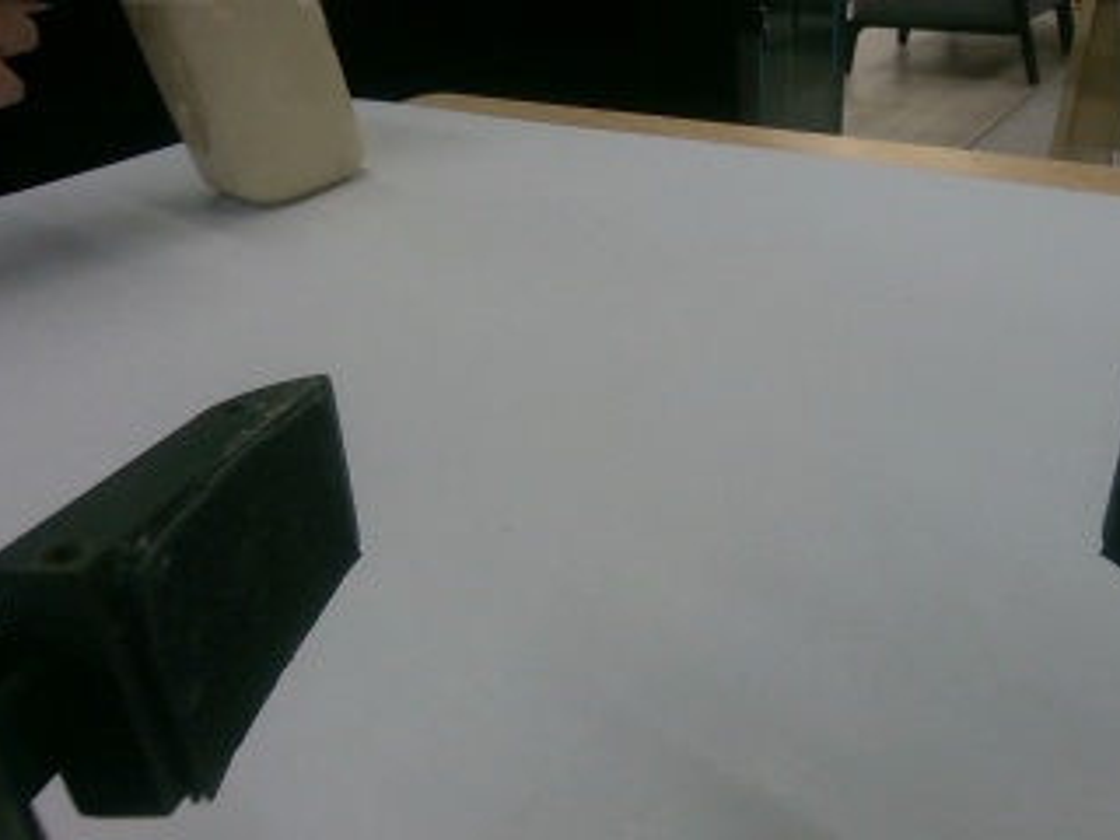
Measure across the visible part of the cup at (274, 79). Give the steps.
True size ≈ 9.6 cm
Opposite edges: (170, 114), (336, 59)
Apparent size = √((336 − 170)² + (114 − 59)²) = 175 px
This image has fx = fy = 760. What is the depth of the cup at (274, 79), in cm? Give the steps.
Depth = focal length × true size / apparent size = 760 × 9.6 / 175 = 41.7 cm
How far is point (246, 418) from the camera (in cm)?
7.6
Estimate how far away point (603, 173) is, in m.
0.444
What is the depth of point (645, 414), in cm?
24.9
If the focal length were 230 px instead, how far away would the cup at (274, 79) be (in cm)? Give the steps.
Depth = focal length × true size / apparent size = 230 × 9.6 / 175 = 12.6 cm
